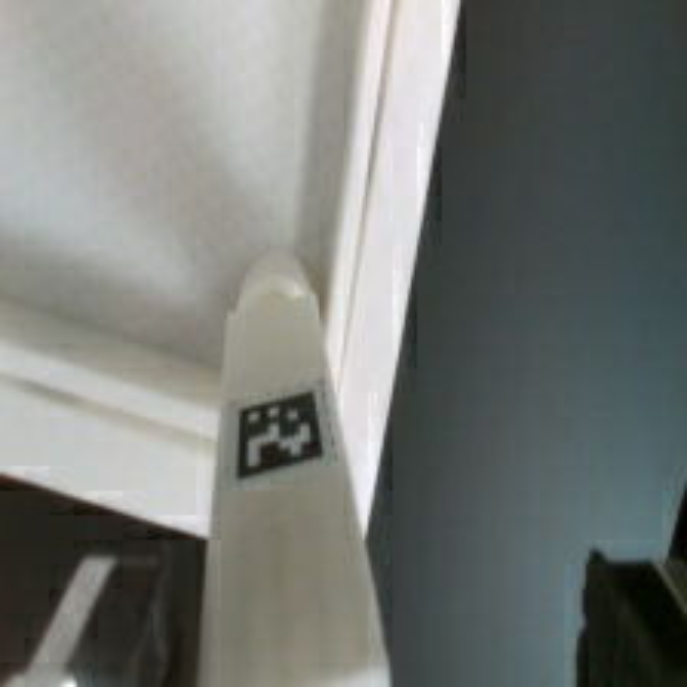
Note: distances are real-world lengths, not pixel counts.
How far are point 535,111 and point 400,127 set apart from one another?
0.074 m

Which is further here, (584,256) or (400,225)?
(584,256)

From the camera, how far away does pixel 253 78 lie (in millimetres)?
194

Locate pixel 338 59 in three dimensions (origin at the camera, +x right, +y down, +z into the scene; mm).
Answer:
(-4, -64, 197)

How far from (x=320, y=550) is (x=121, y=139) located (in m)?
0.144

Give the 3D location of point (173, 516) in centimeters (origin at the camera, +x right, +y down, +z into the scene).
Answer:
(-6.9, 4.0, 19.1)

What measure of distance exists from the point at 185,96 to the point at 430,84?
9.5 centimetres

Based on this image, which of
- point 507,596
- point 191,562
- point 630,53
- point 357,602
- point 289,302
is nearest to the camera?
point 357,602

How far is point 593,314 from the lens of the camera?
23.5 cm

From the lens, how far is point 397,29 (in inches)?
6.77

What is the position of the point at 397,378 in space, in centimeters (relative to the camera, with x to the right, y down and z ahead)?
(2.3, 1.1, 22.7)

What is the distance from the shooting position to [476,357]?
0.756ft

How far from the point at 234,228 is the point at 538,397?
0.151 metres

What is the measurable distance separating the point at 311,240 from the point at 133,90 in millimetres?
76

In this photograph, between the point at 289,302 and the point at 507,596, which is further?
the point at 507,596

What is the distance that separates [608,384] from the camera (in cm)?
24.2

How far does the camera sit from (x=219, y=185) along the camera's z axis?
19.8cm

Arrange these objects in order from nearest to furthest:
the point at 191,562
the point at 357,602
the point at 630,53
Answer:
the point at 357,602 → the point at 191,562 → the point at 630,53

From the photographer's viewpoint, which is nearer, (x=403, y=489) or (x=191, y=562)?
(x=191, y=562)

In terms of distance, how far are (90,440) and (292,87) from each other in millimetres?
109

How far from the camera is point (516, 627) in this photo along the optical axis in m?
0.260

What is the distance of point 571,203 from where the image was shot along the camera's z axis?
0.224 metres

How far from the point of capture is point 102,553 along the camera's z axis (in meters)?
0.221
